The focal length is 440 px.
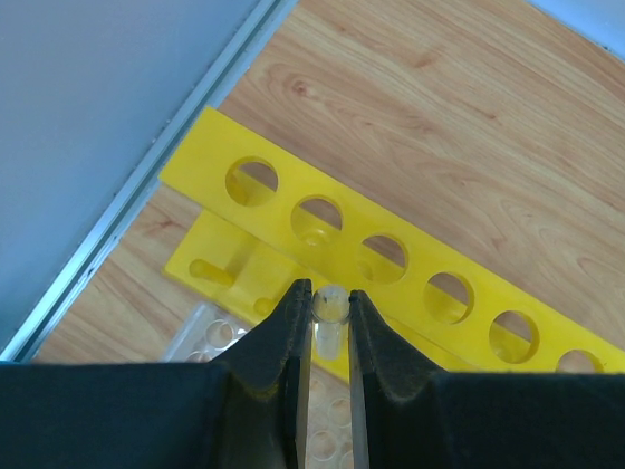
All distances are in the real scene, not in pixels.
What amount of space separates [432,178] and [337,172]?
62 mm

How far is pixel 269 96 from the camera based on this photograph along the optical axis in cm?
29.0

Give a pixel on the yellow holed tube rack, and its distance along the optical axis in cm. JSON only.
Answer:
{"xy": [415, 296], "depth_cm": 17.7}

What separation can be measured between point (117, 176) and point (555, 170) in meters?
0.30

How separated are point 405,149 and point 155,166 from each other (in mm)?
181

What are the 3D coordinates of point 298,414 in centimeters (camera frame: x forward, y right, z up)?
(7.7, -0.2, -3.2)

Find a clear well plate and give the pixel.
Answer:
[210,334]

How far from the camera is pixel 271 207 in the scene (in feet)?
0.60

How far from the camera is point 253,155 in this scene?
186mm

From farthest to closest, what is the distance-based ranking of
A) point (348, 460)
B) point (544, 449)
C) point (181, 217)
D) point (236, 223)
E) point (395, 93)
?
point (395, 93), point (181, 217), point (348, 460), point (236, 223), point (544, 449)

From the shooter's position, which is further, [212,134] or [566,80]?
[566,80]

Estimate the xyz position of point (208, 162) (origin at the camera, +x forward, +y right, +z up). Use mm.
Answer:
(185, -43, 30)

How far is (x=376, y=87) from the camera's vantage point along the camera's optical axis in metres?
0.29

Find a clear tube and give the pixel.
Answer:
(328, 319)

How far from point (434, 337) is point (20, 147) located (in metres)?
0.21

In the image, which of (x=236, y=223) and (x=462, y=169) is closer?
(x=236, y=223)

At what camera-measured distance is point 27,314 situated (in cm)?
29.9

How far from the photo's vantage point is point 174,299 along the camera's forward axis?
26.4 cm

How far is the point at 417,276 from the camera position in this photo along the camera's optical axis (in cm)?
17.9

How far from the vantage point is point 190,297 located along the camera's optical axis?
0.26 meters
